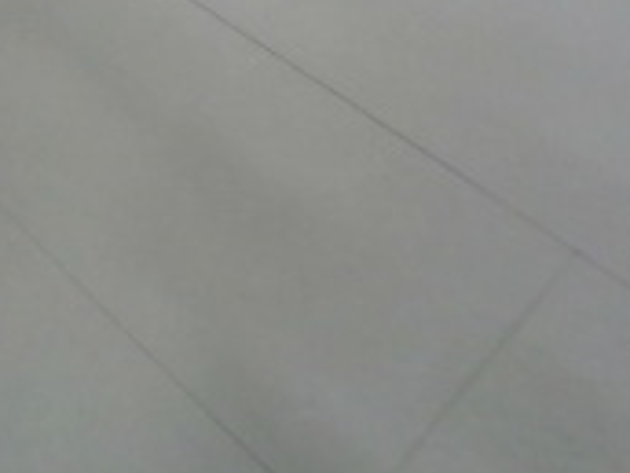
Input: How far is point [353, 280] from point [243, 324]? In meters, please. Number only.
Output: 0.031
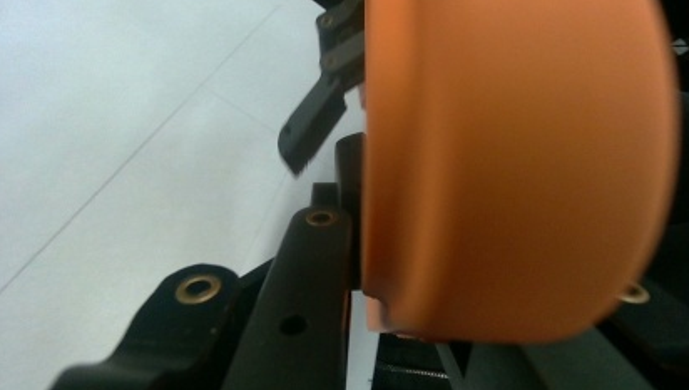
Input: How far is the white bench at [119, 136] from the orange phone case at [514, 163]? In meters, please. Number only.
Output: 0.250
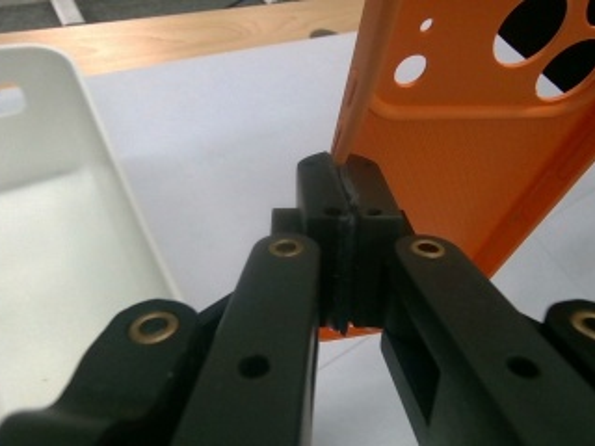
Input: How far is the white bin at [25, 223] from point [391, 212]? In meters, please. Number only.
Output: 0.258
